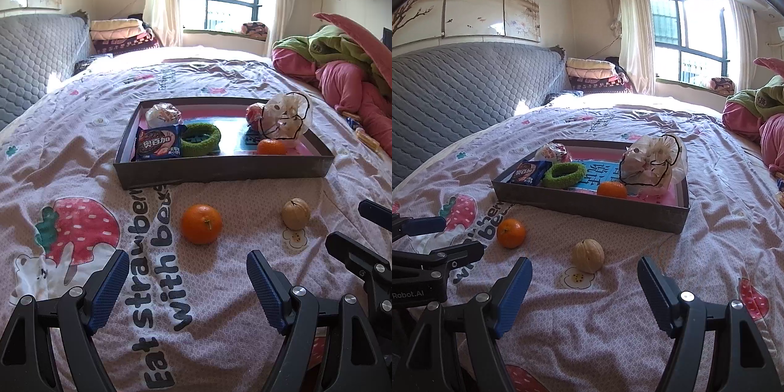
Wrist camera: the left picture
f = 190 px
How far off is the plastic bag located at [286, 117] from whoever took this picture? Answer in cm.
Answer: Roughly 25.9 centimeters
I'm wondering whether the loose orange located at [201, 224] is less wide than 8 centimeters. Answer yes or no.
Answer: Yes
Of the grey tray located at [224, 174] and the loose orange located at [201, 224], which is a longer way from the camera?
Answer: The grey tray
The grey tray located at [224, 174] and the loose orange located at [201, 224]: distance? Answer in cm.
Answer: Roughly 8.3 centimeters
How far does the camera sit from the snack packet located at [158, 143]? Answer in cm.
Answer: Roughly 22.6 centimeters
